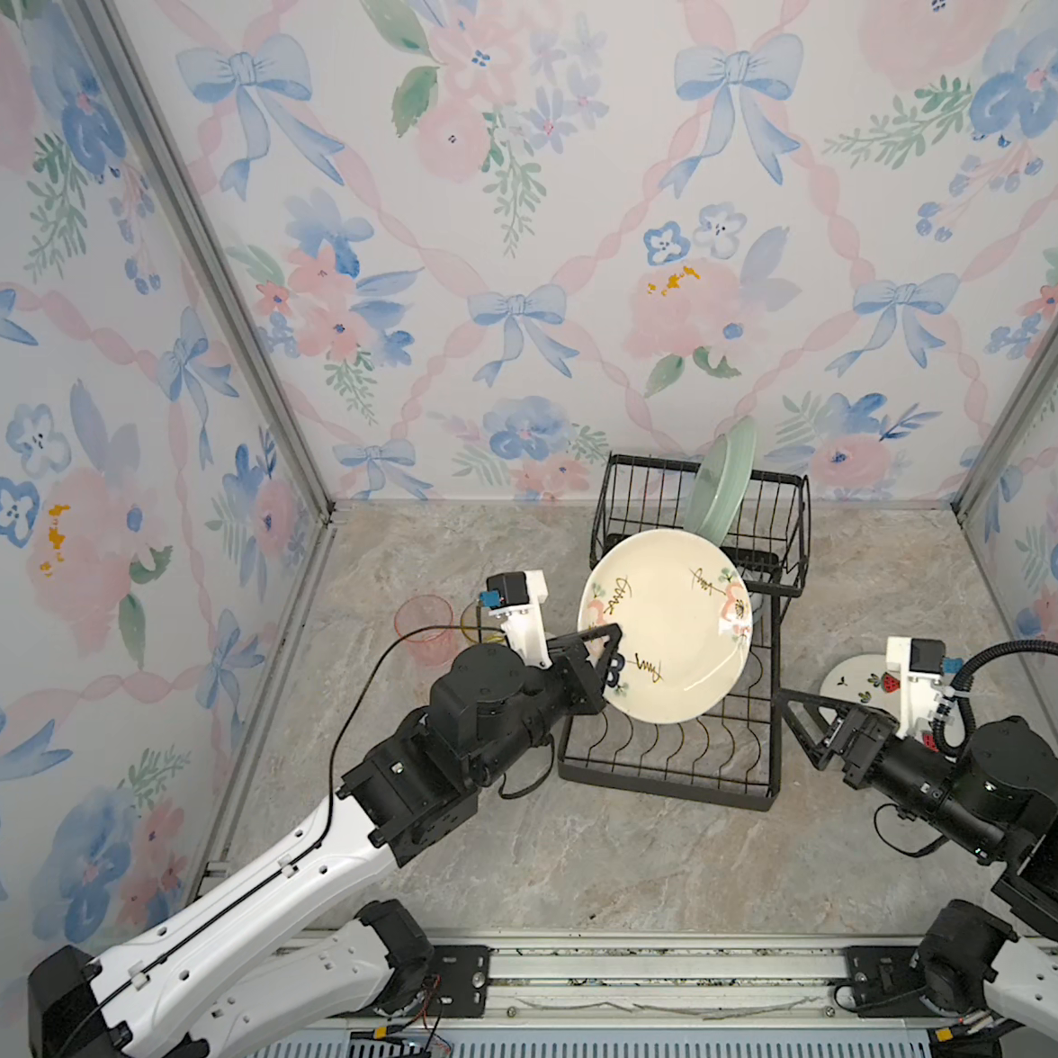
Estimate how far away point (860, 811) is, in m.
0.88
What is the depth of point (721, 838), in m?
0.86
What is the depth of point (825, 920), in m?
0.80
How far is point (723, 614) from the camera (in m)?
0.72
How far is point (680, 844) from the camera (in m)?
0.85
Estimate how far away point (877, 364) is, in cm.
105.6
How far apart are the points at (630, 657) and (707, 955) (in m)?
0.39
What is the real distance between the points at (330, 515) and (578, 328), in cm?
58.1
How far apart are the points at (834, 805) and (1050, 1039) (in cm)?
32.0
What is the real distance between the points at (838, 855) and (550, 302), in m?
0.85
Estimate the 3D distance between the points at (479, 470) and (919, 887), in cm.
92.4
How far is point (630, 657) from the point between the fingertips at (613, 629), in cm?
3.4
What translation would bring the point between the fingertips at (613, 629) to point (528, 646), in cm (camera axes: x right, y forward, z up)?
-7.7, -8.0, -0.9
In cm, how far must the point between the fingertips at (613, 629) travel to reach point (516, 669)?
19.2
